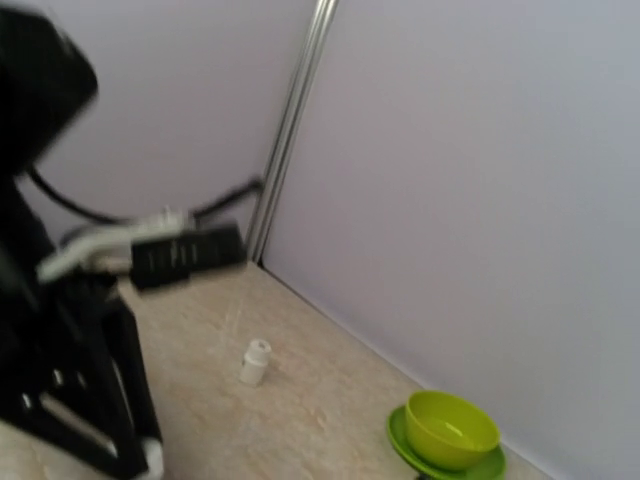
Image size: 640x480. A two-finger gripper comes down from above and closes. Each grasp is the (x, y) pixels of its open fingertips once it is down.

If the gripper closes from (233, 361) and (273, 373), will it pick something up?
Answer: Yes

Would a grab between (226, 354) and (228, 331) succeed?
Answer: No

